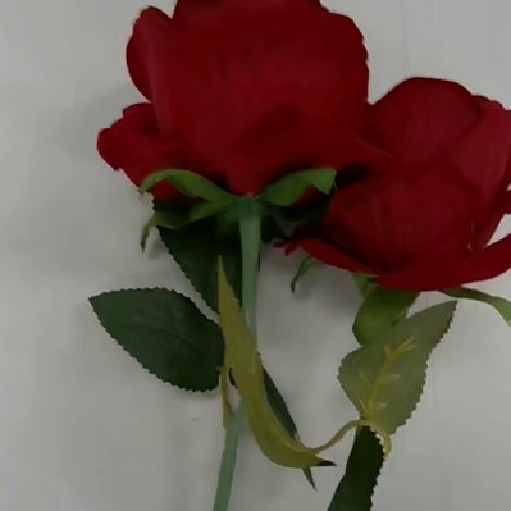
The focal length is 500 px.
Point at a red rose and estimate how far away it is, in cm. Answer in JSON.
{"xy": [251, 83], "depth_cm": 13.7}
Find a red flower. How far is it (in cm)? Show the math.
Position in the image: (451, 168)
Edge pixels: (393, 286), (485, 97)
Apparent size = √((485 - 393)² + (286 - 97)²) = 210 px
Physical size ≈ 6.7 cm
Distance from the camera = focal length × physical size / apparent size = 500 × 6.7 / 210 = 16.0 cm
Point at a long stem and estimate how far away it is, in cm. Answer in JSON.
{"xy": [249, 211], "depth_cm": 16.5}
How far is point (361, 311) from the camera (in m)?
0.169
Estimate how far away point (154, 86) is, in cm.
14.6
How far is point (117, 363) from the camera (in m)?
0.196
